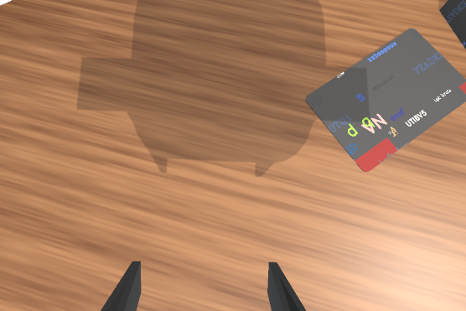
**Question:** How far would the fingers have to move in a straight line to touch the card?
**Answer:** 151 mm

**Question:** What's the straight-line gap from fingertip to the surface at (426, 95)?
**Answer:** 168 mm

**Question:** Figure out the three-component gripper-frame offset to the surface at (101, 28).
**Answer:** left by 67 mm, up by 91 mm, forward by 128 mm

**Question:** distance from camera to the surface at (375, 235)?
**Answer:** 188 mm

